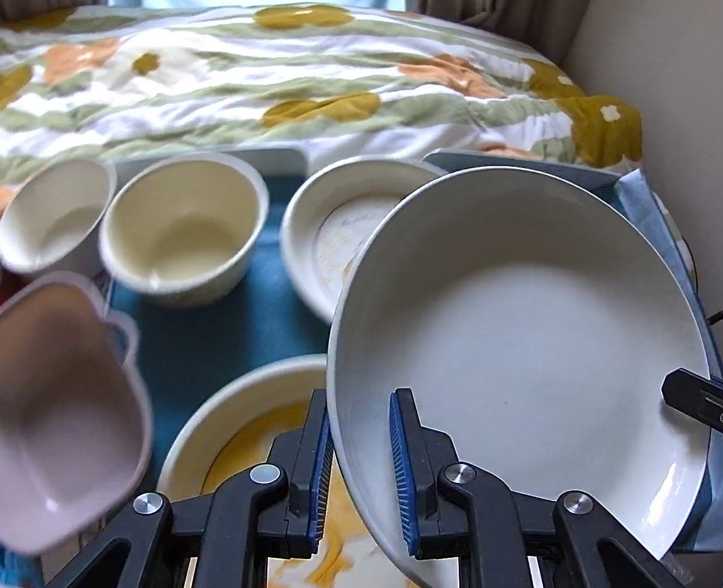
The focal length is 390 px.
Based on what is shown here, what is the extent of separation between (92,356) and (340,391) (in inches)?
8.88

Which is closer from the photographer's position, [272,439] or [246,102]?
[272,439]

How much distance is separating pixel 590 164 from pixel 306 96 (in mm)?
662

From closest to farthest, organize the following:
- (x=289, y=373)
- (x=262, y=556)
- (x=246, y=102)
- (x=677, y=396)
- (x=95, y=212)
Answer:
(x=262, y=556)
(x=677, y=396)
(x=289, y=373)
(x=95, y=212)
(x=246, y=102)

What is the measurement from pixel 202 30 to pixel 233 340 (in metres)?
0.91

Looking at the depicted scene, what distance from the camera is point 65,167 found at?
25.2 centimetres

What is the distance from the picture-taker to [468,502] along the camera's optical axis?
6.9 cm

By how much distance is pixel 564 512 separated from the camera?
0.203ft

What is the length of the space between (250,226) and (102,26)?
122.0 centimetres

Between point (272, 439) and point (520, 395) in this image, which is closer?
point (520, 395)

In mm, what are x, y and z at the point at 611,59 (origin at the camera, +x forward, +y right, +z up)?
(938, 853, 810)

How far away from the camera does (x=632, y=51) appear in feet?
2.75

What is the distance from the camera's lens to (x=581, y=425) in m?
0.14

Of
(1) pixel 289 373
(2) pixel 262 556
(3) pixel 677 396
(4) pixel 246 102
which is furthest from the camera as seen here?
(4) pixel 246 102

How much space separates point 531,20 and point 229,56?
1116mm

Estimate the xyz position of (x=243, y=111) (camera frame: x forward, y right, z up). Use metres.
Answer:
(0.679, -0.232, 0.361)

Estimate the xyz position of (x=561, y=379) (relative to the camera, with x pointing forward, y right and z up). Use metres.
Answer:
(0.146, 0.085, -0.036)

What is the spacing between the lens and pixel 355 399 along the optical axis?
0.388 feet

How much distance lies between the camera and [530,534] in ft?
0.20

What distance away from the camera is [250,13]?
86.5 centimetres

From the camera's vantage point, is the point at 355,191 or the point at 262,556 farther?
the point at 355,191

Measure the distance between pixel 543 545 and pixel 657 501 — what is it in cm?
11.0

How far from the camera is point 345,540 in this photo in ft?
0.67
